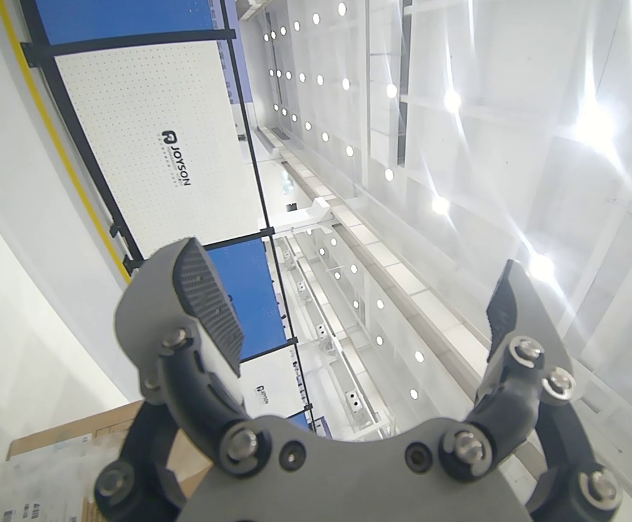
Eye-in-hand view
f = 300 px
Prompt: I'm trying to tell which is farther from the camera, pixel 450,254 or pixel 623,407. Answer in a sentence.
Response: The farther one is pixel 450,254.

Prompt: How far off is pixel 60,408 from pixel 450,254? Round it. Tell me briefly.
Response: ~568 cm

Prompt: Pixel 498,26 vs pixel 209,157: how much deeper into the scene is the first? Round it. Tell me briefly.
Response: Around 98 cm, I think.

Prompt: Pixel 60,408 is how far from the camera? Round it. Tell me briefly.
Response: Close to 47 cm.

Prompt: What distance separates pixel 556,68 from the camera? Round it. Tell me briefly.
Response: 280 cm from the camera.

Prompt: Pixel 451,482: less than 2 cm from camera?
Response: no

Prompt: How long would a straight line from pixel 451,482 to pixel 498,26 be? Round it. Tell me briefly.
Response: Approximately 479 cm.

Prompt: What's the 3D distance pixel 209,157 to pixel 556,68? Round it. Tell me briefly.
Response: Somewhere around 372 cm.

